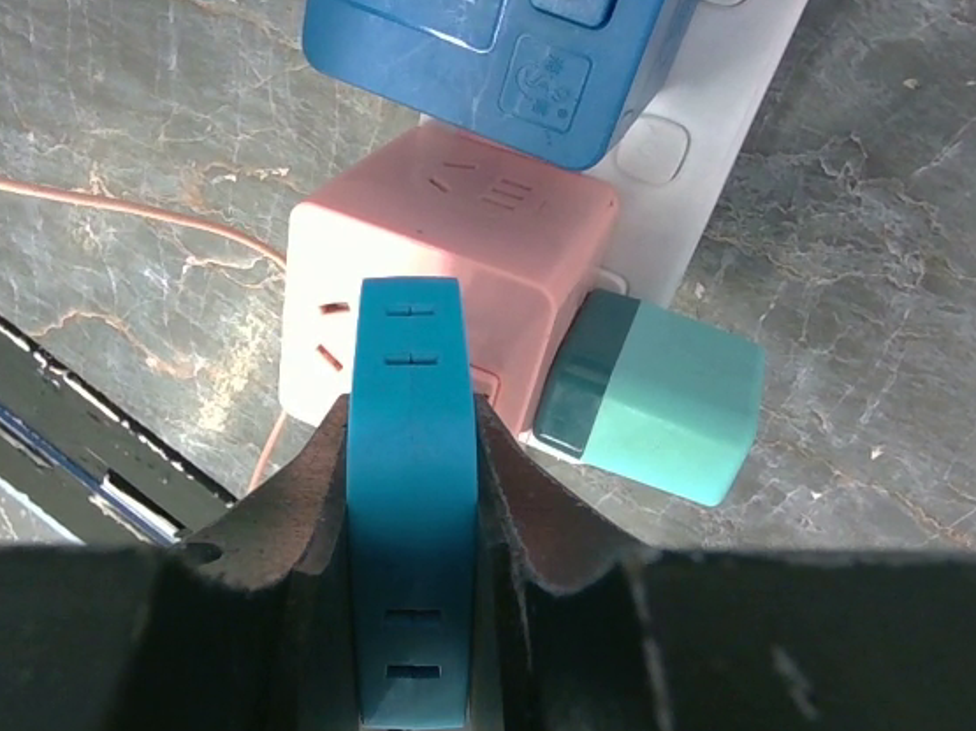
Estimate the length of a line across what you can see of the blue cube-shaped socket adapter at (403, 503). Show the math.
Physical span: about 1.6 cm
Edges: (347, 503), (475, 503)
Span in the image = 475 - 347 = 128 px
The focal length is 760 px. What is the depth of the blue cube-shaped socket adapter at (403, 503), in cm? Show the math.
Distance from the camera = focal length * physical span / span in the image = 760 * 1.6 / 128 = 9.5 cm
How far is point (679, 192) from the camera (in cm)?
18.4
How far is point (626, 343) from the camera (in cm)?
17.0
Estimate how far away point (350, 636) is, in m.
0.093
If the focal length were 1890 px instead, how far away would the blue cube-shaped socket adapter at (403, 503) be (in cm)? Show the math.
Distance from the camera = focal length * physical span / span in the image = 1890 * 1.6 / 128 = 23.6 cm
